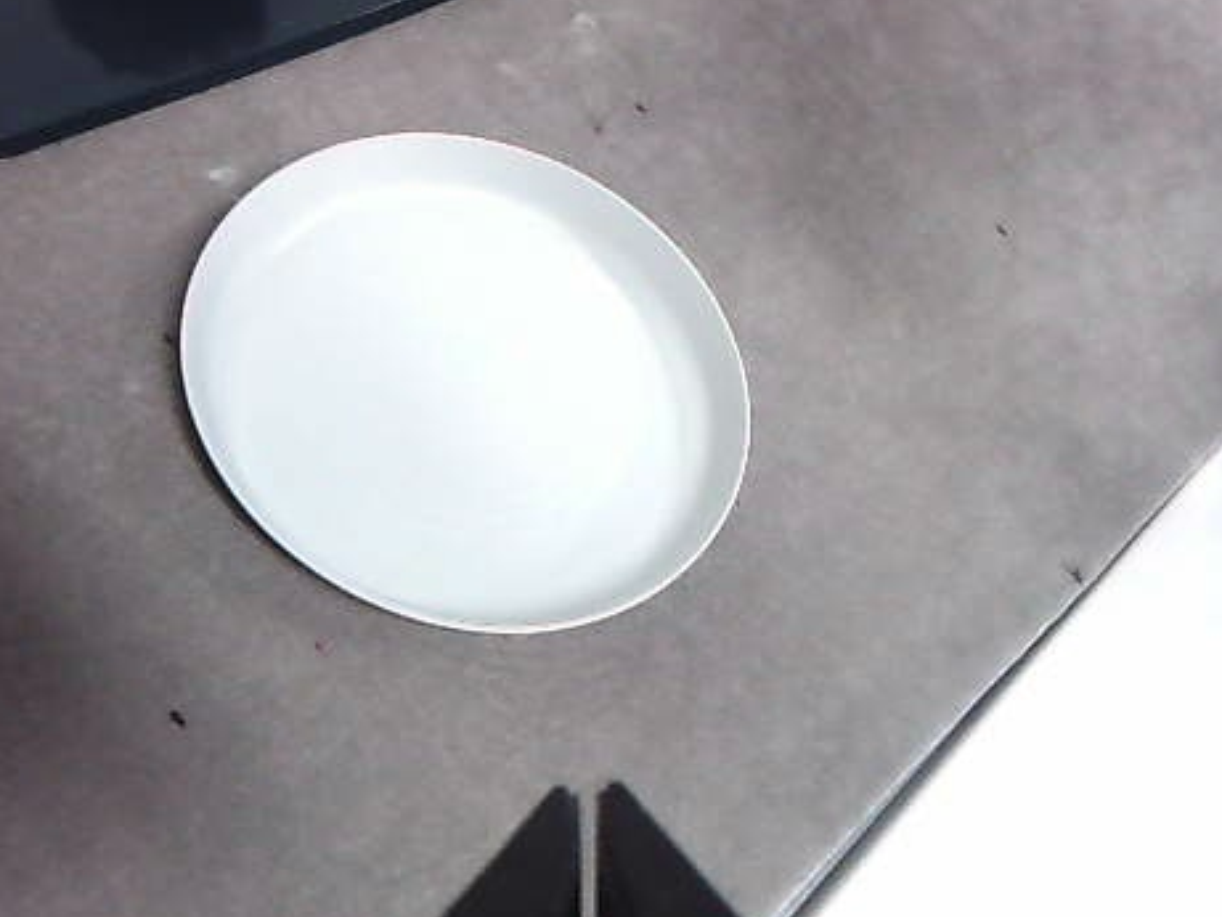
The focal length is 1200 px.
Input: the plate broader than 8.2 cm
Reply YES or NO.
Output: YES
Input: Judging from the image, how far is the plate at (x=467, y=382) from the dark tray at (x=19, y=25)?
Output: 18.8 cm
